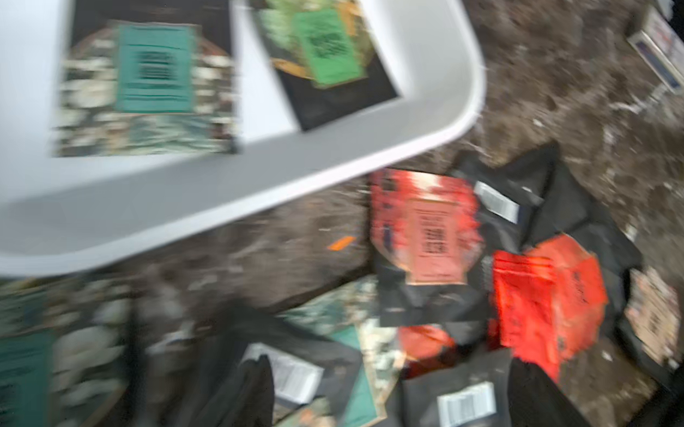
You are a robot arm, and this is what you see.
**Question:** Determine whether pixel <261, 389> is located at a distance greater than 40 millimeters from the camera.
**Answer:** Yep

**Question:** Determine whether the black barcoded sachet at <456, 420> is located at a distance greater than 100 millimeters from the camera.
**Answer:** Yep

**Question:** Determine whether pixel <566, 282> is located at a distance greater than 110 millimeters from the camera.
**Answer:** Yep

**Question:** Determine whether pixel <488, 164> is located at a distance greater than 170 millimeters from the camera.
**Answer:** Yep

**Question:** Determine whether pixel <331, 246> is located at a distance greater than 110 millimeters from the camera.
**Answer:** Yep

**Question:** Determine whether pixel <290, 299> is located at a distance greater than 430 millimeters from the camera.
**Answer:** Nope

